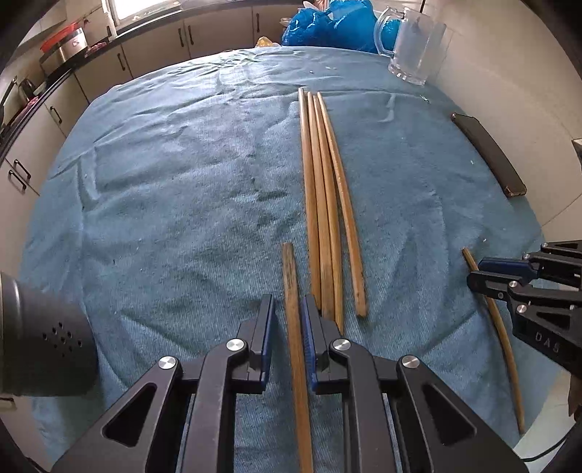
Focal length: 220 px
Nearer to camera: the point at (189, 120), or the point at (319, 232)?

point at (319, 232)

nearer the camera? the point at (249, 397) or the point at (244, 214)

point at (249, 397)

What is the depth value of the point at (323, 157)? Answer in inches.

6.8

